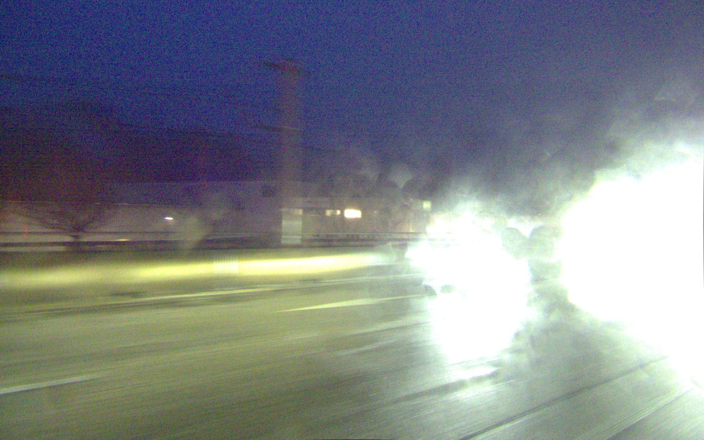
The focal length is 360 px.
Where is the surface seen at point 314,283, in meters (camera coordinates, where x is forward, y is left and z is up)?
(8.22, 0.93, -1.33)

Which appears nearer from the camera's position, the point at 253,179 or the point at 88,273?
the point at 88,273

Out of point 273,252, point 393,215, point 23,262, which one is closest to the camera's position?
point 23,262

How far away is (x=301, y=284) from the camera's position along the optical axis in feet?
26.5

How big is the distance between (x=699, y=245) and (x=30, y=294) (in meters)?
26.4

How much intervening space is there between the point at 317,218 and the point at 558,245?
55295 millimetres

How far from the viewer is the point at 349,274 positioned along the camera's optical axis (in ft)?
29.0

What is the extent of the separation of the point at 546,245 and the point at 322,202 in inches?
2173

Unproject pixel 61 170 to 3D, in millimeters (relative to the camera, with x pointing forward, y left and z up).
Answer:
(26219, 21300, 3658)

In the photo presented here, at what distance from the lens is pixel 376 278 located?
911 centimetres

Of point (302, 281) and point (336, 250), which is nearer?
point (302, 281)

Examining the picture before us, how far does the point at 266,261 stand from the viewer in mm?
7811

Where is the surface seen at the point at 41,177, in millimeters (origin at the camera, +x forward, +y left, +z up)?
(26723, 23155, 3189)

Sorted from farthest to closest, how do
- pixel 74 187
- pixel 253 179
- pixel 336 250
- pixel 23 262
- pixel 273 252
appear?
pixel 253 179 → pixel 74 187 → pixel 336 250 → pixel 273 252 → pixel 23 262

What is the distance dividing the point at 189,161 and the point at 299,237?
11956mm

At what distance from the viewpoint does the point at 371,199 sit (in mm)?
57860

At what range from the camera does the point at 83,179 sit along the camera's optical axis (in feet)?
94.4

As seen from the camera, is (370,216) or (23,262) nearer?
(23,262)

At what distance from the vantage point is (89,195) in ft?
91.1

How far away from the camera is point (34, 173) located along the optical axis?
2620cm

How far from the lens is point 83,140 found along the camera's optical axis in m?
27.7

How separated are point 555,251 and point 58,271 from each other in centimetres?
1021

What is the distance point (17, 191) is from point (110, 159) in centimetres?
603
